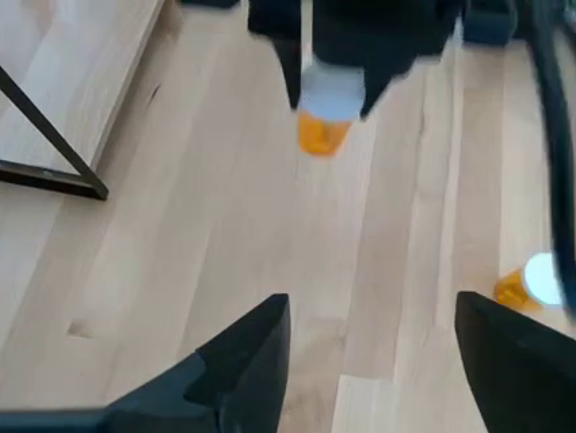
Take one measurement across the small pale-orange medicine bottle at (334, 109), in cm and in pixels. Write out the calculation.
Actual size ≈ 4.2 cm
Edge pixels: (298, 104), (360, 113)
Size in pixels = √((360 − 298)² + (113 − 104)²) = 63 px
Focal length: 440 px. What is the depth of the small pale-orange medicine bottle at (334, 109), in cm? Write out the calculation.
Distance from the camera = focal length × actual size / size in pixels = 440 × 4.2 / 63 = 29.3 cm
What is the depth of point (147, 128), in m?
0.444
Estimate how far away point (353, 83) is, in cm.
29.1
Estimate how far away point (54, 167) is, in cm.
37.2
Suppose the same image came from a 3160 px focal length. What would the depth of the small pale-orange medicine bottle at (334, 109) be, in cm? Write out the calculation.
Distance from the camera = focal length × actual size / size in pixels = 3160 × 4.2 / 63 = 210.7 cm
